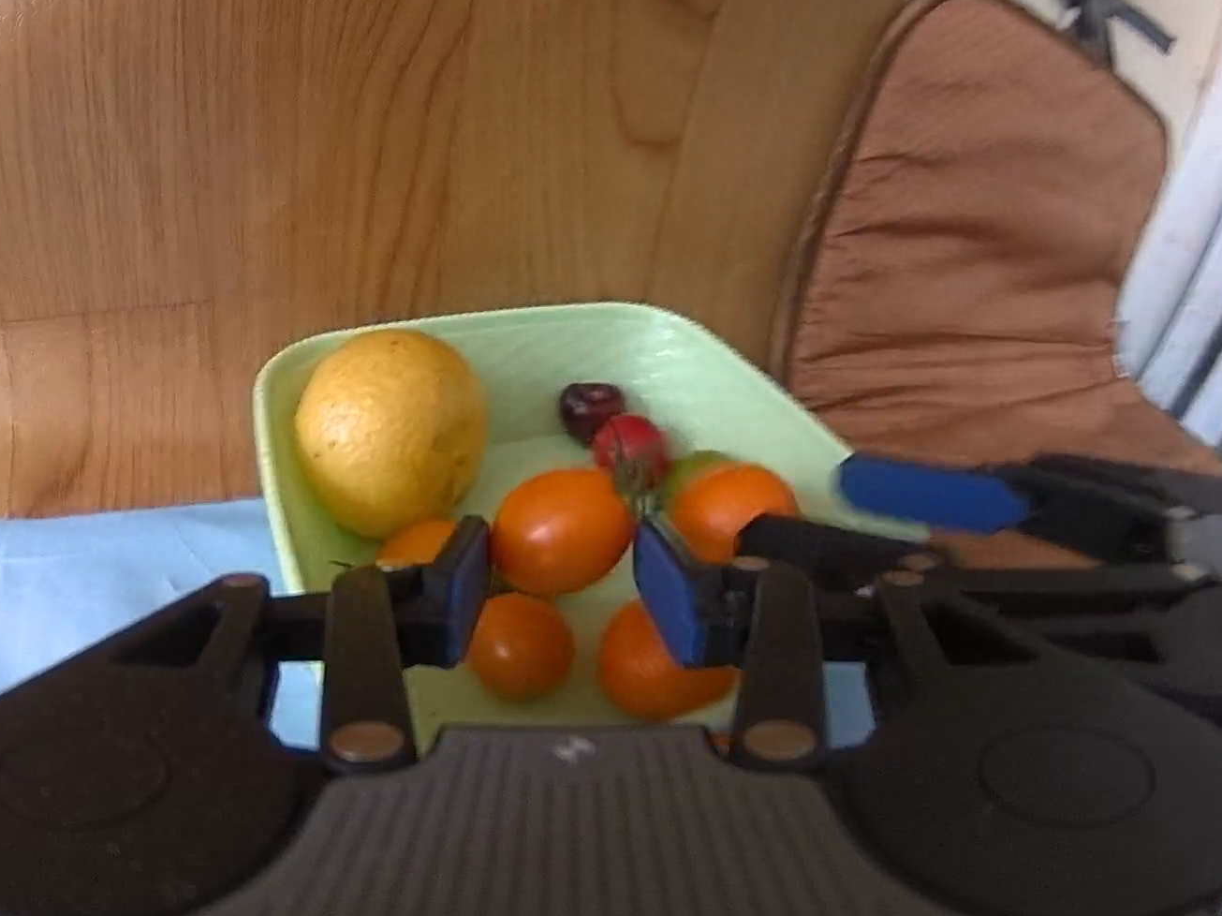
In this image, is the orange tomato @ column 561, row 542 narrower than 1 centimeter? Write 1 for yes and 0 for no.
0

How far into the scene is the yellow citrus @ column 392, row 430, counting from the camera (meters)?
~0.186 meters

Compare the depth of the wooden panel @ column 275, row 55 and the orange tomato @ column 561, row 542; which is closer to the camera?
the orange tomato

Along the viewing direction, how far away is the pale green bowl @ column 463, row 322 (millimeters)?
~253 millimeters

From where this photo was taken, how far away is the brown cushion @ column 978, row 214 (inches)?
~12.0 inches

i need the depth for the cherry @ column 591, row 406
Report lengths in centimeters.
~26.3 centimeters

